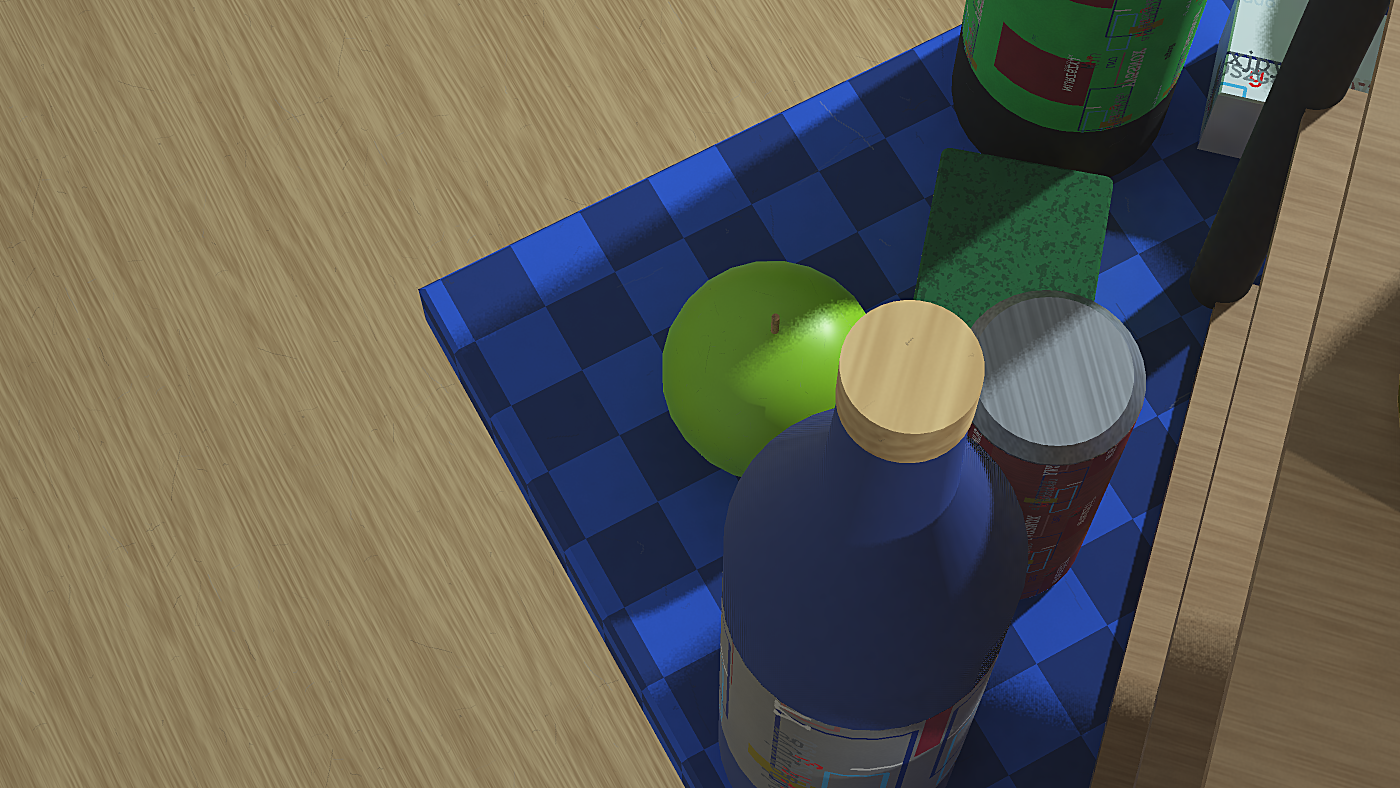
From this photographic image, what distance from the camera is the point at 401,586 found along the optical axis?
168.2 cm

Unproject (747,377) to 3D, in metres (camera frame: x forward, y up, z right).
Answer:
(0.772, 0.005, 0.015)

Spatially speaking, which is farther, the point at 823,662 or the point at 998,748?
the point at 998,748

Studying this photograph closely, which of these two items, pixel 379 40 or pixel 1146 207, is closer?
pixel 1146 207

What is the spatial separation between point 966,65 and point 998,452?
0.20 meters

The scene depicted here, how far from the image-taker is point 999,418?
69.0 cm

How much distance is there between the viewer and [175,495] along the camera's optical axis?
1.71 metres

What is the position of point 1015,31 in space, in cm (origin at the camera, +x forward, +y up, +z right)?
(79.1, 11.5, 10.0)

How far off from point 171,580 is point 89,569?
57mm

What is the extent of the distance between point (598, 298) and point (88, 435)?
0.96 meters

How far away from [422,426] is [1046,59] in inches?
38.92

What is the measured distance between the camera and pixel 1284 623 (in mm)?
519

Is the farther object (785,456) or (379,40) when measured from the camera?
(379,40)

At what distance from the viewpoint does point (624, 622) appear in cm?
80.7

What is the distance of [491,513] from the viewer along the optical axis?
5.582 ft

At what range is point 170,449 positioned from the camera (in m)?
1.72

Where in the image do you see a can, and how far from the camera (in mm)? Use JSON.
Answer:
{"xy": [1056, 415], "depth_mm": 690}

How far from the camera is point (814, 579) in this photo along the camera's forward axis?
1.925 ft
